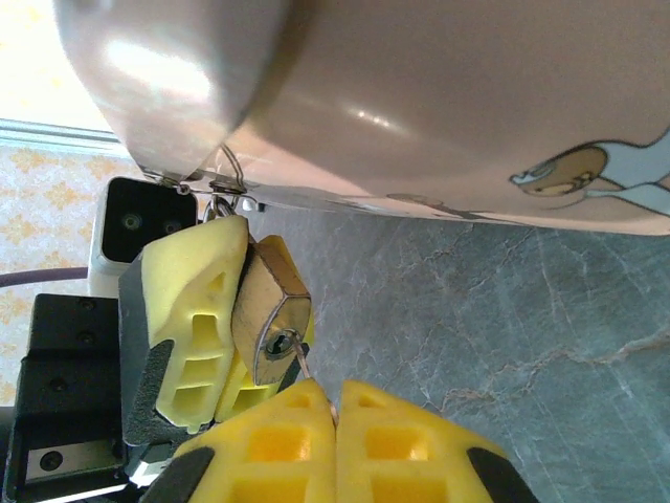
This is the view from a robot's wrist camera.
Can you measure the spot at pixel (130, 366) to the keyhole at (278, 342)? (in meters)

0.050

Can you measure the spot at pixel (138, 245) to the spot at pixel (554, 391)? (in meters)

0.172

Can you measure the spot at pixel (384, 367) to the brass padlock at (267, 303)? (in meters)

0.116

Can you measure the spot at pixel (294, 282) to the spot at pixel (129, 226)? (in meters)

0.117

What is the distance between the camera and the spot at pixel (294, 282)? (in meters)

0.103

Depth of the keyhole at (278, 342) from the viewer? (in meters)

0.105

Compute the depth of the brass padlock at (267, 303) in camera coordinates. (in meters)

0.101

